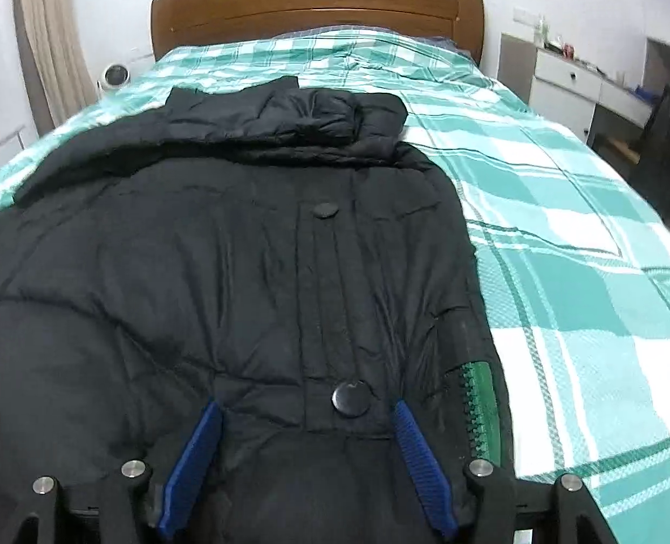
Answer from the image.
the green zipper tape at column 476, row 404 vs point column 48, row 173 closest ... the green zipper tape at column 476, row 404
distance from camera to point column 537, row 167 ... 14 inches
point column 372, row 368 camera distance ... 5 inches
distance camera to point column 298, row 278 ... 6 inches
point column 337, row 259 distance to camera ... 6 inches
